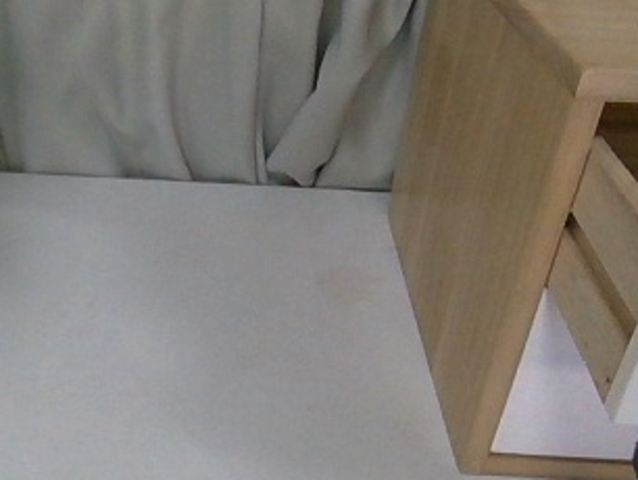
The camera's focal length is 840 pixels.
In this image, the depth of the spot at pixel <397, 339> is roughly 50.6 centimetres.
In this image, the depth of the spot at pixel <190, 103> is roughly 60.7 centimetres.
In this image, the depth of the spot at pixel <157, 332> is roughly 48.2 centimetres.
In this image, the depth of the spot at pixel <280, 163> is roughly 63.8 centimetres.
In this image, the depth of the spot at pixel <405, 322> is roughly 52.3 centimetres.
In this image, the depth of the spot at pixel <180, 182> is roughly 63.9 centimetres.
